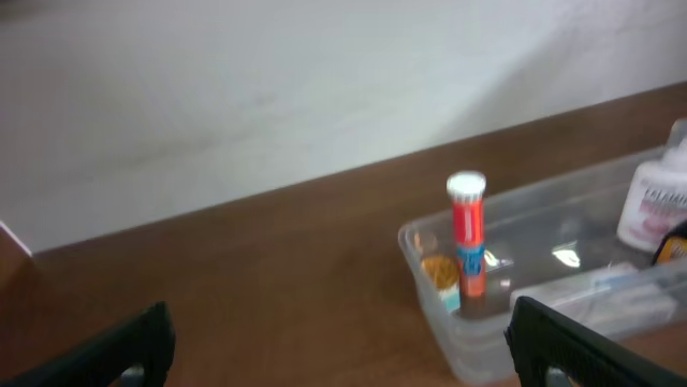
- Could you check which is nearer to the camera, the surface at <627, 90> or the surface at <450, 37>?
- the surface at <450, 37>
- Estimate depth: the surface at <84, 254>.
- 61.3 centimeters
- What depth does the camera see the surface at <392, 237> at?
- 48.5 centimeters
- What's the range from the camera to the surface at <254, 52>?
- 53.6 centimeters
- The surface at <461, 161>: more than 26 centimeters from the lens or not? Reply YES or NO.
- YES
- i need the depth for the surface at <180, 362>
- 38.6 centimeters
- Judging from the image, how far is the surface at <180, 362> from the surface at <450, 37>?
- 60.2 centimeters
